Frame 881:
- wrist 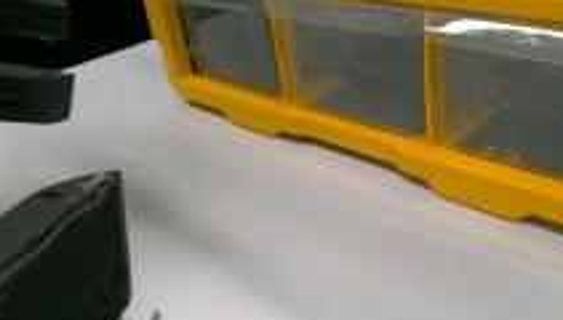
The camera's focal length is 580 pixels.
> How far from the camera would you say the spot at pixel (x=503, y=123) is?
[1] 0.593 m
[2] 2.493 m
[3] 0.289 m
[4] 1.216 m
[3] 0.289 m
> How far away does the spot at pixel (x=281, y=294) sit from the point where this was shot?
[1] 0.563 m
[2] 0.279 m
[2] 0.279 m
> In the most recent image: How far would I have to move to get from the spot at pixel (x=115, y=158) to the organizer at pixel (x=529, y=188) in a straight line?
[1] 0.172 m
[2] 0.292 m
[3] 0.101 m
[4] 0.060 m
[2] 0.292 m
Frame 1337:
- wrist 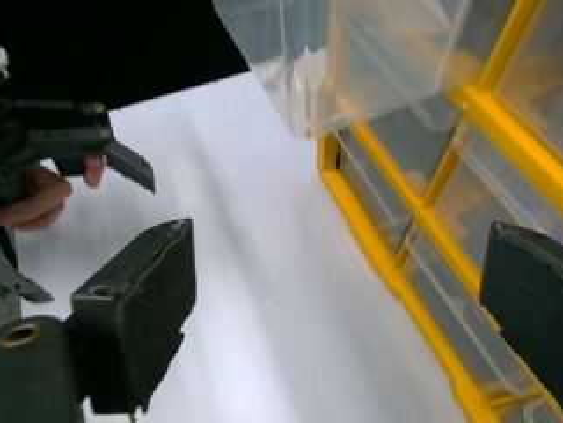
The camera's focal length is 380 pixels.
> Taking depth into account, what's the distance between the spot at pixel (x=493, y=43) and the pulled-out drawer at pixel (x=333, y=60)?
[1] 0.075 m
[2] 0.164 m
[1] 0.075 m
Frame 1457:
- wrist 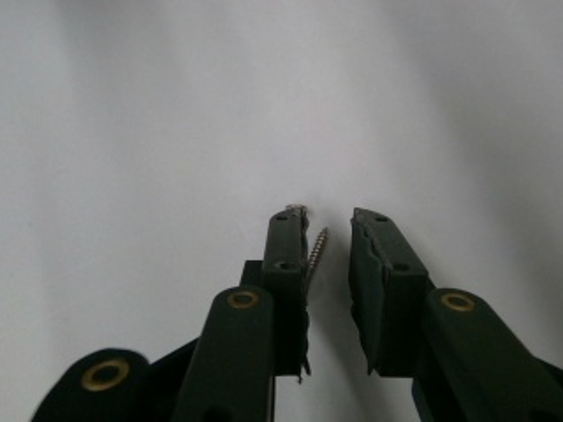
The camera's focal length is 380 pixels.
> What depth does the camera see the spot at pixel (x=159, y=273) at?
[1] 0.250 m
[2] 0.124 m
[2] 0.124 m
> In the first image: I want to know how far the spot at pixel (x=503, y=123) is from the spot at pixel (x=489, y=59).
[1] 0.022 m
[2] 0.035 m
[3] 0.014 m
[2] 0.035 m
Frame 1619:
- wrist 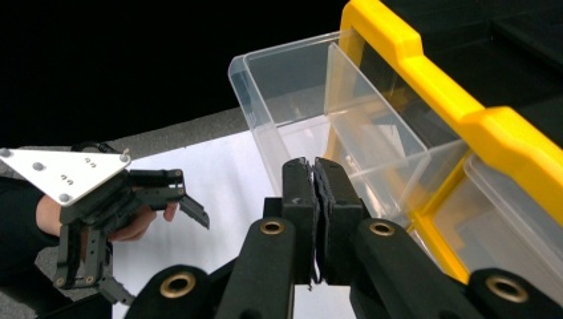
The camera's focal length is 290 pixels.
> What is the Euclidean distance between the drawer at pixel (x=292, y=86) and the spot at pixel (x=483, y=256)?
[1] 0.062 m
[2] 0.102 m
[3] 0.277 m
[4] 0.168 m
[4] 0.168 m
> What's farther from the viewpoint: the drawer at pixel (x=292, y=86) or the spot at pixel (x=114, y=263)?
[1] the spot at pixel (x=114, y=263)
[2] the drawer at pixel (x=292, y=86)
[1] the spot at pixel (x=114, y=263)
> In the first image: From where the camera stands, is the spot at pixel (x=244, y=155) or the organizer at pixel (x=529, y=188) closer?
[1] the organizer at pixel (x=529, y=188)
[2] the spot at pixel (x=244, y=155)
[1] the organizer at pixel (x=529, y=188)
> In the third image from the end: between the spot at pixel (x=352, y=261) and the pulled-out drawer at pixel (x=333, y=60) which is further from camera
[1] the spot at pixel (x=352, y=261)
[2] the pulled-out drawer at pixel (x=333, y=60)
[1] the spot at pixel (x=352, y=261)
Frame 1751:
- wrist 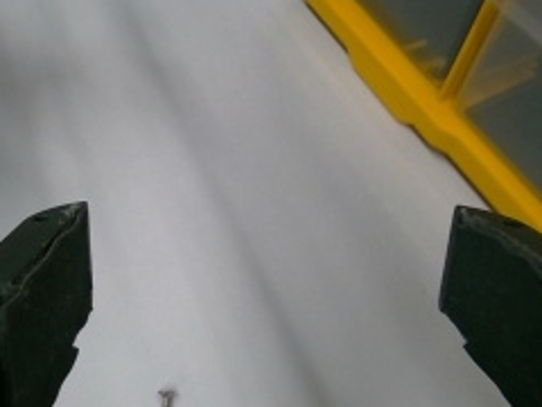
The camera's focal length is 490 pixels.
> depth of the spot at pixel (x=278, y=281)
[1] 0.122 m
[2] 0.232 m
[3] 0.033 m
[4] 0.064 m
[2] 0.232 m
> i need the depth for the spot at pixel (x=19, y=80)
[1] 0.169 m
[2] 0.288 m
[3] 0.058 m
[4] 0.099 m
[2] 0.288 m
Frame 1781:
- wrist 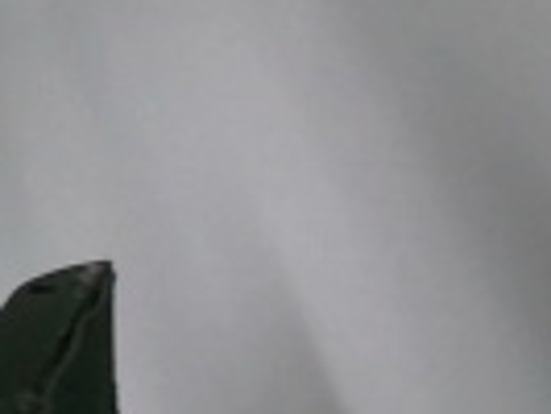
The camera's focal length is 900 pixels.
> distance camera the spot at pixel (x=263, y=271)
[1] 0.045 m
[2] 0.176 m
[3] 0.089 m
[2] 0.176 m
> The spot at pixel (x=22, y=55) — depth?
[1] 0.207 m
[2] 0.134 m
[1] 0.207 m
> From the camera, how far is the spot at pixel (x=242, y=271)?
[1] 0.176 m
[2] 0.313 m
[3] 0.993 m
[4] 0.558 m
[1] 0.176 m
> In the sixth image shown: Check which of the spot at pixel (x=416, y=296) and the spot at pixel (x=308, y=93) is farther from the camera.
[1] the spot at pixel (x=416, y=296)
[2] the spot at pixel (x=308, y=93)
[2] the spot at pixel (x=308, y=93)
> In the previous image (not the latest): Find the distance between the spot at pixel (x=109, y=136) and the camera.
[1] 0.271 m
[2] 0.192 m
[1] 0.271 m
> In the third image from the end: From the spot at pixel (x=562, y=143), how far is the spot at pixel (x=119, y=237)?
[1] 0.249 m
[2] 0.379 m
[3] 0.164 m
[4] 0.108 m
[2] 0.379 m
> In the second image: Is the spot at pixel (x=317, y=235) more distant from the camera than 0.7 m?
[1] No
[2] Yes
[1] No
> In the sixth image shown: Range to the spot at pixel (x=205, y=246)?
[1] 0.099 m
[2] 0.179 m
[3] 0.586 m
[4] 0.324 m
[2] 0.179 m
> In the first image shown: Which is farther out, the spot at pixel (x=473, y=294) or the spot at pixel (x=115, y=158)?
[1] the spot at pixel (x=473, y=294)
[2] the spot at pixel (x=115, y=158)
[2] the spot at pixel (x=115, y=158)
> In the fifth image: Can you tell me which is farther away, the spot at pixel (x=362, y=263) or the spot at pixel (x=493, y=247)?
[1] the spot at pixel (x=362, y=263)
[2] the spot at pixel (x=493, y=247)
[1] the spot at pixel (x=362, y=263)
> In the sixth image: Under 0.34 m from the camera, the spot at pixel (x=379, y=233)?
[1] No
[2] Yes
[2] Yes
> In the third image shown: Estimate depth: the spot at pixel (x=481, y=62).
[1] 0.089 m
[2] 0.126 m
[2] 0.126 m
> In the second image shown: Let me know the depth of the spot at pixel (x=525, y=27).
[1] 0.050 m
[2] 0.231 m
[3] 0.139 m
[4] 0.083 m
[3] 0.139 m
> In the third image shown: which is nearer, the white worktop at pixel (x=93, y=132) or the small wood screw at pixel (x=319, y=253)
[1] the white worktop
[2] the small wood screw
[2] the small wood screw
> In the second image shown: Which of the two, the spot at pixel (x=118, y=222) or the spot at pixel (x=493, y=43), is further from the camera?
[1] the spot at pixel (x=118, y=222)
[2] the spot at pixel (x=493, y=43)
[1] the spot at pixel (x=118, y=222)
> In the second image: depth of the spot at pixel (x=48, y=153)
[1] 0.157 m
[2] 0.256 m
[2] 0.256 m
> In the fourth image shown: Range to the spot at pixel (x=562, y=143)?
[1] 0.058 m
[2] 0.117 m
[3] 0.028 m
[2] 0.117 m
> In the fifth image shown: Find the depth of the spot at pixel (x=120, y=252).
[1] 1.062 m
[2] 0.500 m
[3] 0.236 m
[3] 0.236 m
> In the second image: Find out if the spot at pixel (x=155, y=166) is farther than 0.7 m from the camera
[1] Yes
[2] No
[2] No
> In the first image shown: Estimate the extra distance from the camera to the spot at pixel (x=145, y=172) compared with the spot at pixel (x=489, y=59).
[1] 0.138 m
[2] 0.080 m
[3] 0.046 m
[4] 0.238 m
[1] 0.138 m
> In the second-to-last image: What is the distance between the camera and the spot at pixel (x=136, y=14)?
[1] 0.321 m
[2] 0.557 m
[1] 0.321 m
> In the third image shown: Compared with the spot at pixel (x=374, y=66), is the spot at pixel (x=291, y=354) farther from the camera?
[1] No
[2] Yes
[1] No
